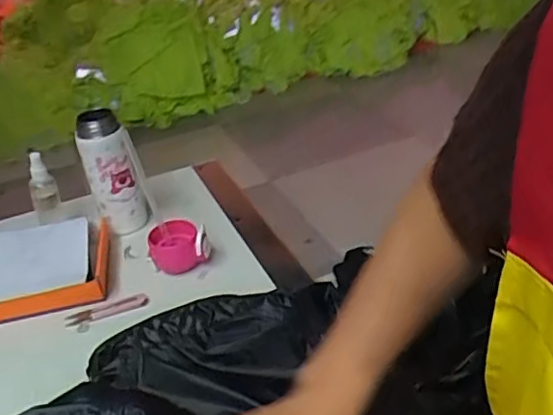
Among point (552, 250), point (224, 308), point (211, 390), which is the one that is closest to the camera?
point (552, 250)

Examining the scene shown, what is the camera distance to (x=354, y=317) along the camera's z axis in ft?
1.47

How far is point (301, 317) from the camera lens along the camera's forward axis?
2.068 ft

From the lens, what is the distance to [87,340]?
0.72 m

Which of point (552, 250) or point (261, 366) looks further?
point (261, 366)

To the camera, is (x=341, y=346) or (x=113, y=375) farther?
(x=113, y=375)

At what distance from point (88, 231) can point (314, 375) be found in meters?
0.52

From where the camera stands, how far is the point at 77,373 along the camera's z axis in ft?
2.30

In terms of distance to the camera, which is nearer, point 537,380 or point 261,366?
point 537,380

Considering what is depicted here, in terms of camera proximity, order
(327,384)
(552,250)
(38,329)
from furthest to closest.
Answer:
(38,329), (327,384), (552,250)

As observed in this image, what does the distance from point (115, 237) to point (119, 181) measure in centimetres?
8.9

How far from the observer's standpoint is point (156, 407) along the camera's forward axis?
57.6 centimetres

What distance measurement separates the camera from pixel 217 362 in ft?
2.02

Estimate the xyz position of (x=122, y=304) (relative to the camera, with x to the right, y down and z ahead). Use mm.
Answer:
(-195, 123, 751)

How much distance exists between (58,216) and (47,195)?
0.06 metres

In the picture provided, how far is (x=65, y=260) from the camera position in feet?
2.87

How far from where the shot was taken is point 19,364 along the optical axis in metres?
0.69

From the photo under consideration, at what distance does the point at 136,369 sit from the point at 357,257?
0.98 metres

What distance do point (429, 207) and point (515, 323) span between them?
18.3 centimetres

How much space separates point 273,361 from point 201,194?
45.0 centimetres

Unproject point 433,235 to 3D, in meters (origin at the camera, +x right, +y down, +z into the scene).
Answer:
(0.116, 0.021, 0.439)

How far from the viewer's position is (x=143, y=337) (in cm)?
63.0

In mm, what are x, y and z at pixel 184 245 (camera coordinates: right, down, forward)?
(-124, 51, 794)
